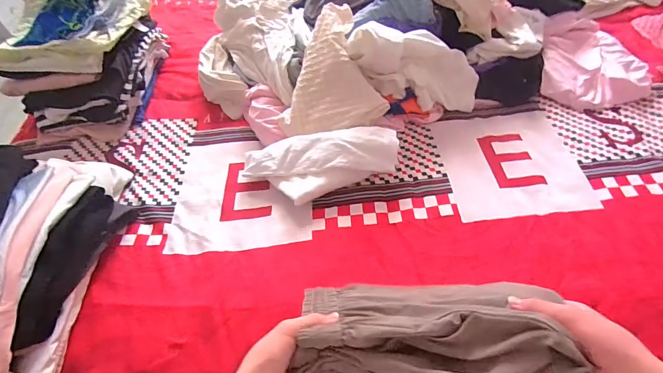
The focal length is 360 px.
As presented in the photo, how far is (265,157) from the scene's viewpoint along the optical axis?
77.7cm

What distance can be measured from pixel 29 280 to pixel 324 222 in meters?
0.484

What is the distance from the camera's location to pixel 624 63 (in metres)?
0.932

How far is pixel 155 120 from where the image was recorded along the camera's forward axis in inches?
36.74

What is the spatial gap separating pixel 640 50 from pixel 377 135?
2.937ft

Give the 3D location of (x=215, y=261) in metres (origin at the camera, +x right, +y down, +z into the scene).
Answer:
(-0.218, 0.141, 0.669)

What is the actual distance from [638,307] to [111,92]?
1163mm

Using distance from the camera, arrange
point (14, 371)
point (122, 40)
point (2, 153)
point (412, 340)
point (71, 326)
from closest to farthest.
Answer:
point (412, 340) → point (14, 371) → point (71, 326) → point (2, 153) → point (122, 40)

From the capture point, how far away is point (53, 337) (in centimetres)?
55.9

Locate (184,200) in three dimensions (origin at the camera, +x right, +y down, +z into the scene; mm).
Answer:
(-320, 31, 777)

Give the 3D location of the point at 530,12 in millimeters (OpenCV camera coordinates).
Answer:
(555, -485, 993)

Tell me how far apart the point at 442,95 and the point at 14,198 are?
89.7 centimetres

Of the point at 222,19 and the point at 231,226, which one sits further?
the point at 222,19

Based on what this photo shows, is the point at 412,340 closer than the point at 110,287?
Yes

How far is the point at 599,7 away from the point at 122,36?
140.2 centimetres

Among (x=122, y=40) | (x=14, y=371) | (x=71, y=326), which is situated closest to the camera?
(x=14, y=371)

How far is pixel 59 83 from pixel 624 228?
129.6 centimetres

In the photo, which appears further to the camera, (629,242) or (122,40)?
(122,40)

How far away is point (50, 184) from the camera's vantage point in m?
0.633

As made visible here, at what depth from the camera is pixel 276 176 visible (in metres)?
0.764

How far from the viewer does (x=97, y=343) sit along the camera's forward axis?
0.589 metres

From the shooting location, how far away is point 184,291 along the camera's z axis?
0.629 m

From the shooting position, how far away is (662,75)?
0.977 meters
